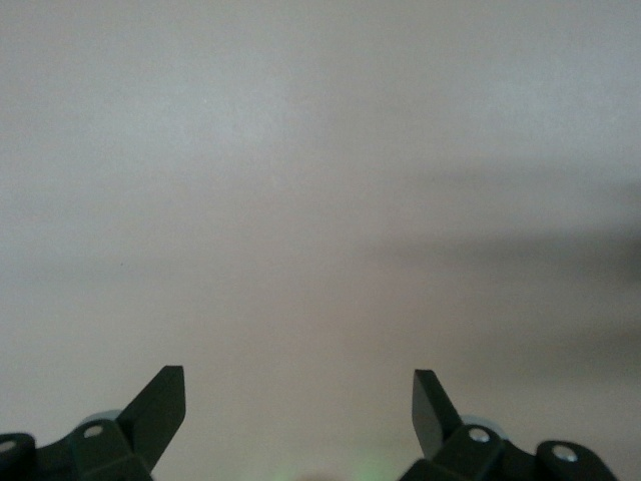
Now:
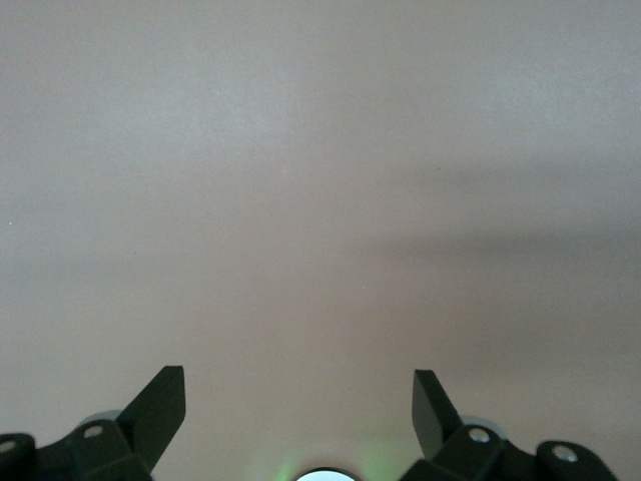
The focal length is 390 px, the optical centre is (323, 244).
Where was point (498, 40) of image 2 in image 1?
[495, 47]
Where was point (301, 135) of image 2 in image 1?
[292, 144]
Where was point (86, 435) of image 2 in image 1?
on the gripper
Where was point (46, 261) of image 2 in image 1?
[31, 271]
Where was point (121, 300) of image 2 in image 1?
[108, 311]
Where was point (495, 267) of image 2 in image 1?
[491, 279]
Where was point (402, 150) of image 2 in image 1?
[395, 160]
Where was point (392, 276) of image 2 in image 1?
[385, 288]
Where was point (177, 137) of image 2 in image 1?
[164, 146]
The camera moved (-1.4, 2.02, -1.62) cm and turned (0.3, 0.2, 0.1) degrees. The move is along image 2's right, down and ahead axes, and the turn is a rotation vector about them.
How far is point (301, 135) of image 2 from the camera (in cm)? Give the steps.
Match in image 1: (292, 144)
Lens distortion: small
With the camera's turn undone = (292, 144) rotated by (-0.3, -0.2, -0.1) degrees = (290, 146)
Disparity in x = 290 - 301 = -11 px
Pixels from centre = 290 - 323 = -33 px
Depth = (focal length × move right - pixels from centre × move ahead) / disparity = (390 × (-1.4) - (-33) × (-1.62)) / (-11) = (-546 - 53.46) / (-11) = -599.46 / (-11) = 54.5 cm
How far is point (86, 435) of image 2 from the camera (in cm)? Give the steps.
Match in image 1: it moves with the camera, so can't triangulate
Depth by eye ≈ 10.3 cm
